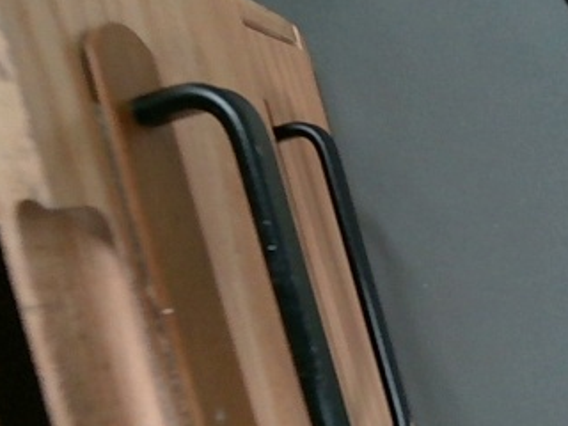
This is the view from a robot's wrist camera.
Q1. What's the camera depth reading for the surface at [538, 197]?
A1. Around 40.6 cm.

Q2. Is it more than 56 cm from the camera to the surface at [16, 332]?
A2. no

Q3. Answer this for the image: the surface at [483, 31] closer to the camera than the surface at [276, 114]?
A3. no

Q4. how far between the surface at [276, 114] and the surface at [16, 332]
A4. Best guess: 16.7 cm.

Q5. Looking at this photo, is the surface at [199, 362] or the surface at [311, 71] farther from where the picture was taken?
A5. Farther: the surface at [311, 71]

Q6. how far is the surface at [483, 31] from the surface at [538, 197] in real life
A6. Roughly 10.9 cm in a straight line.

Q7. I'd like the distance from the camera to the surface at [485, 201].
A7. It's about 41.7 cm away.

